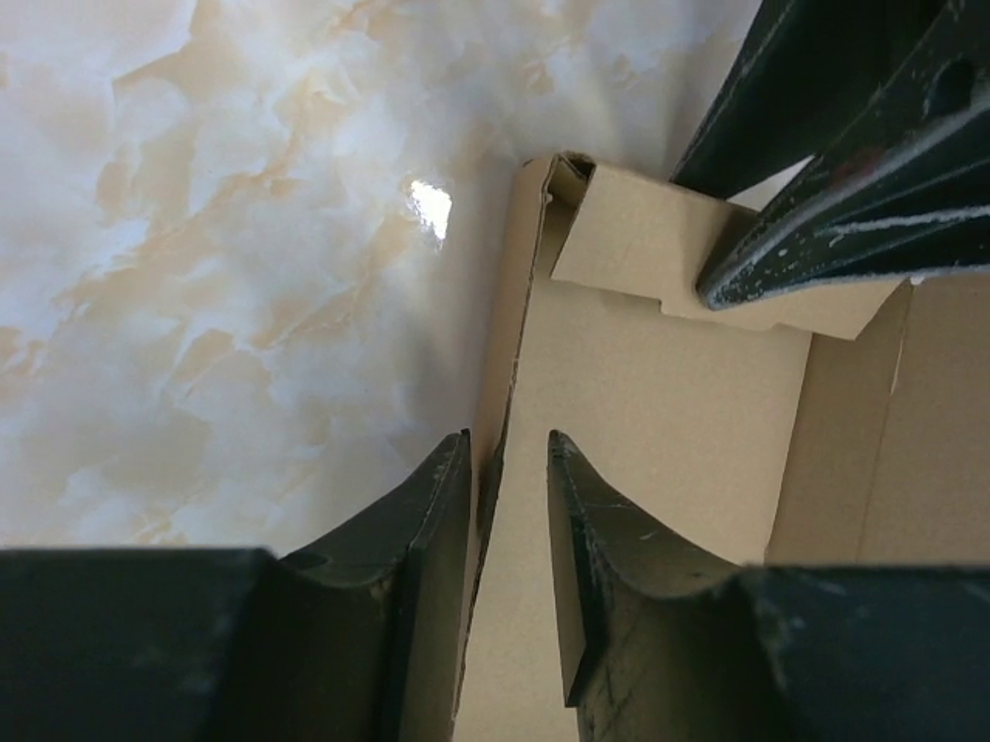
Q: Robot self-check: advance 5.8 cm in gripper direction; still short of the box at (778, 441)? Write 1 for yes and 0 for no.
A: 0
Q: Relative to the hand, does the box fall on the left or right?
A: Going by the photo, right.
